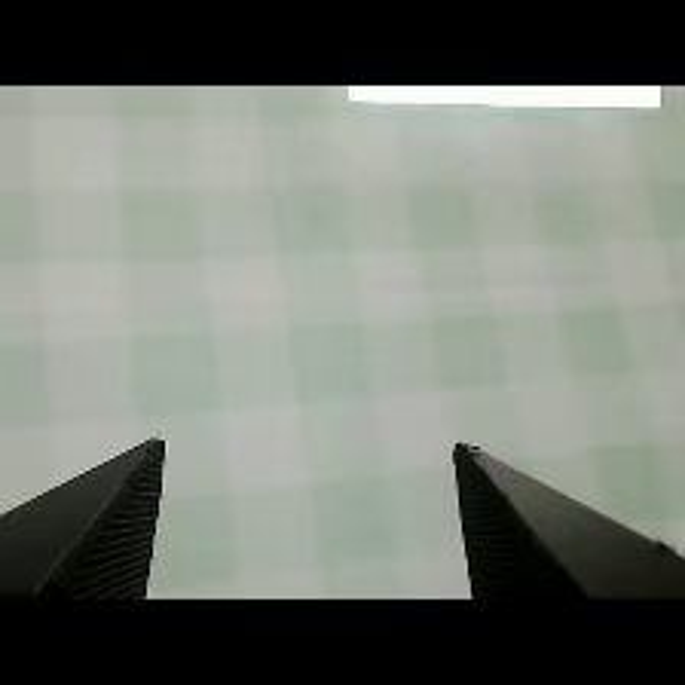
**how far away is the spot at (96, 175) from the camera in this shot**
about 0.373 m

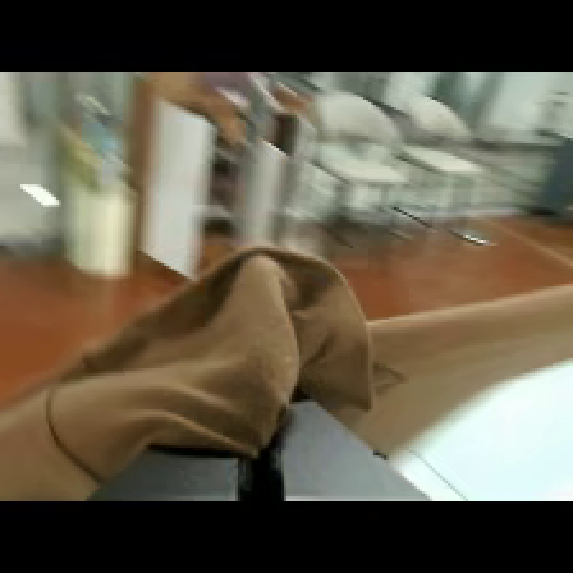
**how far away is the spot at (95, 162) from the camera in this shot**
about 2.992 m

